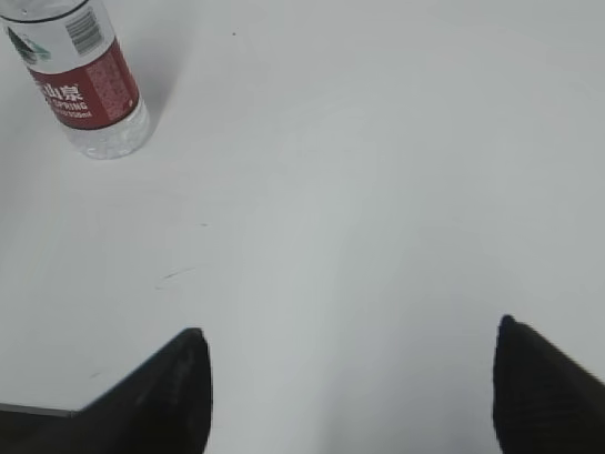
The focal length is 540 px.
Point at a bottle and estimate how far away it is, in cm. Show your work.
Position in the image: (83, 77)
Endpoints: (38, 88), (122, 52)
Size in pixels = √((122 - 38)² + (88 - 52)²) = 91 px
Real size ≈ 5.9 cm
Depth = focal length · real size / size in pixels = 540 · 5.9 / 91 = 35.0 cm
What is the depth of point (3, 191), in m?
0.410
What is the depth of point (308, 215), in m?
0.403
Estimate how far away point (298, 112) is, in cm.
46.0
